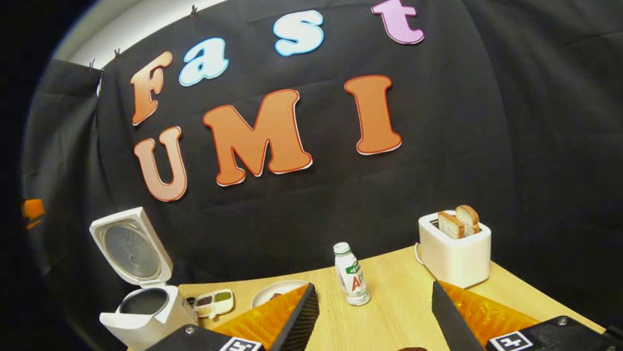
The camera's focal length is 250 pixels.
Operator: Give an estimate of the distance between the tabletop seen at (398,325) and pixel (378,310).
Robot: about 7.6 cm
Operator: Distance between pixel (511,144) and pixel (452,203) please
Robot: about 39.3 cm
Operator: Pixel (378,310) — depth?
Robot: about 44.9 cm
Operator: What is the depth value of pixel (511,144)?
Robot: about 70.2 cm
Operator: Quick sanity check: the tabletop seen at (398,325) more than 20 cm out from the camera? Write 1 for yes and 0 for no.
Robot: 1
